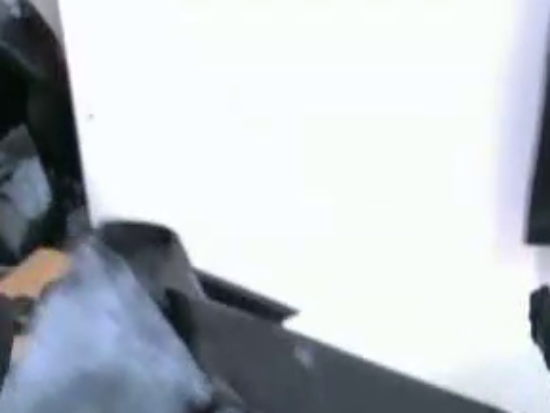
Measure the surface at <318, 276> to the surface at <412, 134>, straight line. Answer in mm. Reply in plain English.
Best guess: 165 millimeters.

what is distance between the surface at <73, 31> and the surface at <415, 6>
Answer in mm. Reply in plain English.
Roughly 458 millimeters in a straight line.

What is the direct line distance between the surface at <541, 92> and the surface at <35, 208> (mm)? Reply in plain English.
It's about 695 millimeters.

